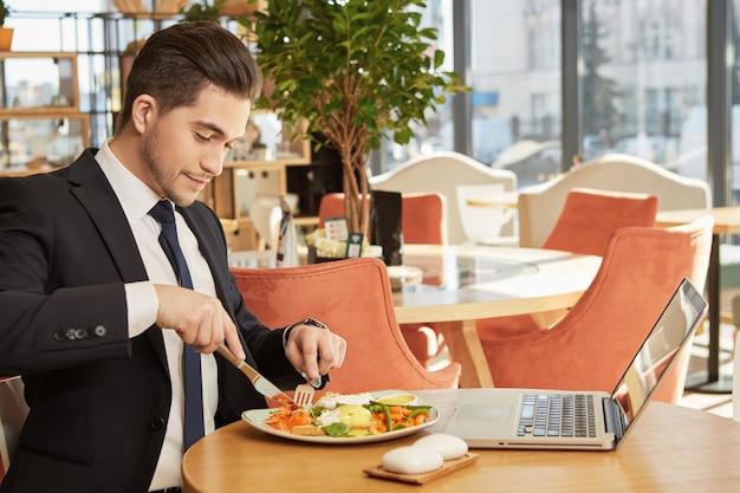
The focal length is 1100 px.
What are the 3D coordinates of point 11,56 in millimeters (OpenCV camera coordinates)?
(-2179, -1156, 6680)

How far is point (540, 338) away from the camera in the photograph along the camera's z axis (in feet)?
10.6

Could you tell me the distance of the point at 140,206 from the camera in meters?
1.88

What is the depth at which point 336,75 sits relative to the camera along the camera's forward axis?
11.6 ft

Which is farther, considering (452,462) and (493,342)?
(493,342)

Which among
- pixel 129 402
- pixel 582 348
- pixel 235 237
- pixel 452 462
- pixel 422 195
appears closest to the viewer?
pixel 452 462

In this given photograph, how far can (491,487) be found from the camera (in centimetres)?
138

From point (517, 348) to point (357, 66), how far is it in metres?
1.03

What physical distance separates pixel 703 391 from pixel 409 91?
2.60 metres

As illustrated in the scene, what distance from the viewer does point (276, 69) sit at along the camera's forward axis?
3.58 metres

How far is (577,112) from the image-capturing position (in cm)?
775

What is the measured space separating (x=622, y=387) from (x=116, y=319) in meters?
0.76

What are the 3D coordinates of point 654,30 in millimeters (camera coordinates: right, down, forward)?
(1885, -1435, 7293)

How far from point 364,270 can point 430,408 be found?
1016 mm

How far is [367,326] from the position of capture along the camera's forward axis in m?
2.72

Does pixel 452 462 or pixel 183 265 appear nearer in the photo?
pixel 452 462

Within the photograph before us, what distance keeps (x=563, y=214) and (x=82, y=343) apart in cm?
365

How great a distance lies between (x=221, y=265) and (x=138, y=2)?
5599mm

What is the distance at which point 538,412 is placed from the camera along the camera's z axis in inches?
66.0

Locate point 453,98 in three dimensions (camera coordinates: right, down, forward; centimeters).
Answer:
(67, -118, 880)

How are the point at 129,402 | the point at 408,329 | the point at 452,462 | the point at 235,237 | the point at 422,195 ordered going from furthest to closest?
the point at 235,237, the point at 422,195, the point at 408,329, the point at 129,402, the point at 452,462

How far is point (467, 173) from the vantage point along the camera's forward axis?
7762 mm

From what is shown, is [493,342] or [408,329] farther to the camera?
[408,329]
